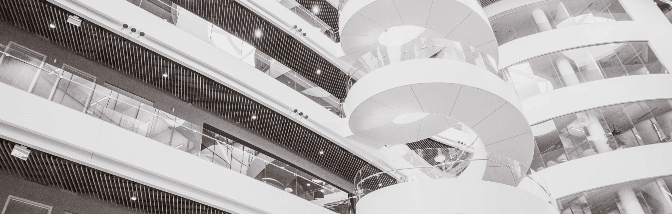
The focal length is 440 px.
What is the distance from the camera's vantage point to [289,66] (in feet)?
47.3

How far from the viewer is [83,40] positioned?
9.11 m

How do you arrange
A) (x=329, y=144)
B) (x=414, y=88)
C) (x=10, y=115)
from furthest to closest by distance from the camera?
(x=329, y=144)
(x=414, y=88)
(x=10, y=115)

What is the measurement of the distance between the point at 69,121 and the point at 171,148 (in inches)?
72.8

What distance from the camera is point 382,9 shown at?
10453 mm

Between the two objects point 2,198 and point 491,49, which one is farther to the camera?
point 491,49

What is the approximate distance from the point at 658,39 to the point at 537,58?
344 centimetres

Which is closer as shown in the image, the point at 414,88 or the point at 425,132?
the point at 414,88

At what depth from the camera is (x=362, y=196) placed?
8.73 meters

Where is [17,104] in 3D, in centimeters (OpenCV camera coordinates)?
(-494, -3, 679)

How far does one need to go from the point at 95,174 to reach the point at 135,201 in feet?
3.81

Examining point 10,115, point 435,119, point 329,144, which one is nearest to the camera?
point 10,115

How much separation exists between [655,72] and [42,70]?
15.6 metres

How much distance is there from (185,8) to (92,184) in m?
6.02

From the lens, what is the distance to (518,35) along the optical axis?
50.9ft

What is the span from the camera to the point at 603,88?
12961mm

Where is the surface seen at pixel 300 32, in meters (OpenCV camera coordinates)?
(-1.09, -2.26, 13.32)

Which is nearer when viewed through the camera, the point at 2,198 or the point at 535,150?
the point at 2,198

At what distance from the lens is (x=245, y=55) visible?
11.6 m

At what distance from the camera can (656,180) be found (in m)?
11.4

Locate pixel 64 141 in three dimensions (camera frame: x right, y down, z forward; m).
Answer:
(-4.40, 0.56, 7.08)

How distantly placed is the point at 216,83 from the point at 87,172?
3816 mm

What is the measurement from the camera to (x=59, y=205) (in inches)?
300
